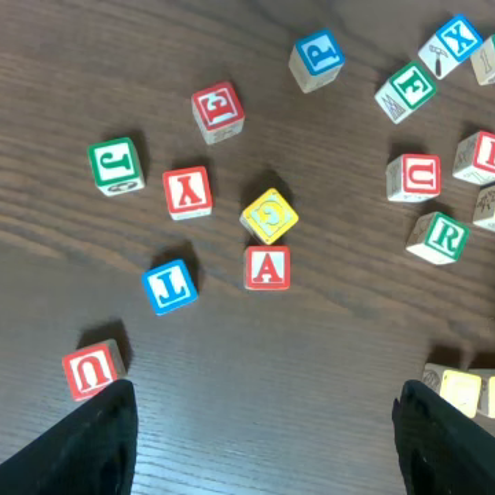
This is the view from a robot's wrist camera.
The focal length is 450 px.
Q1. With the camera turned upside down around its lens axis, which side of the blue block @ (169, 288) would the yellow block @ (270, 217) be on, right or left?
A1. left

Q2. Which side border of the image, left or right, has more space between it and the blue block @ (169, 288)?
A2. right

